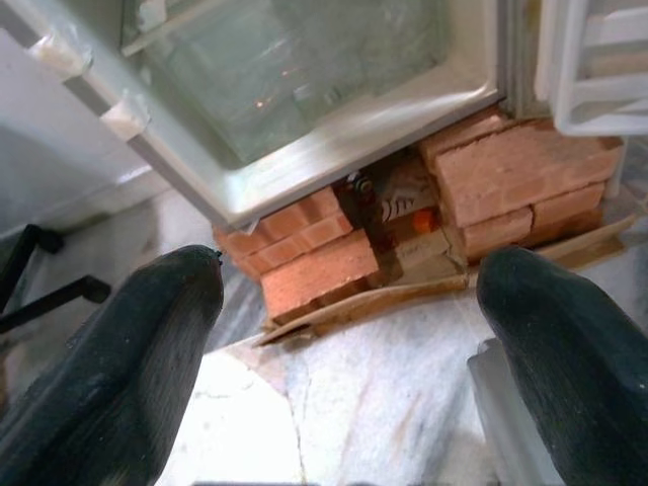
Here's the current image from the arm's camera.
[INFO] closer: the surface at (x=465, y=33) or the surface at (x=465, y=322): the surface at (x=465, y=33)
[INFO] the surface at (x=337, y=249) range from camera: 72.0 cm
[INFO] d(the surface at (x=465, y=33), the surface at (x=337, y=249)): 37.5 cm
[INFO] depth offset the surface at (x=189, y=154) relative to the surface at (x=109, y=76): 11.8 cm
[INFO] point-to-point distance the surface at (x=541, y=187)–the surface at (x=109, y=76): 52.1 cm
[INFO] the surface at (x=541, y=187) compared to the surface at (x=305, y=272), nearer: the surface at (x=541, y=187)
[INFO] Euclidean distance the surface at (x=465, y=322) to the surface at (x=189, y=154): 47.6 cm
